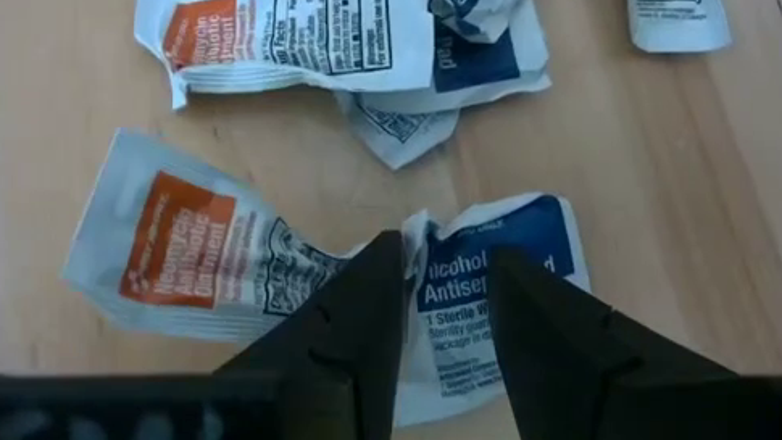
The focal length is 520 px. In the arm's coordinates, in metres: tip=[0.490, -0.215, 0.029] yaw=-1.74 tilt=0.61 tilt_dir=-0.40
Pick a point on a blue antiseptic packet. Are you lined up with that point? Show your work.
Blue antiseptic packet: at (460, 302)
Spot straight below the gripper: (444, 265)
Offset right in the picture ≈ 0.002 m
Offset up in the picture ≈ -0.007 m
Picture right, in the arm's axes = (cos(yaw), sin(yaw)) = (cos(-1.74), sin(-1.74)) = (-0.168, -0.986)
Picture up, in the arm's axes = (-sin(yaw), cos(yaw)) = (0.986, -0.168)
Move = offset right · picture right + offset up · picture up = 0.002 · (-0.168, -0.986) + (-0.007) · (0.986, -0.168) = (-0.007, -0.001) m
Goal = tip + move = (0.490, -0.215) + (-0.007, -0.001) = (0.483, -0.216) m
Length of the move = √((-0.007)² + (-0.001)²) = 0.007 m
Lined up (within 0.02 m)? 0.007 < 0.02, so yes
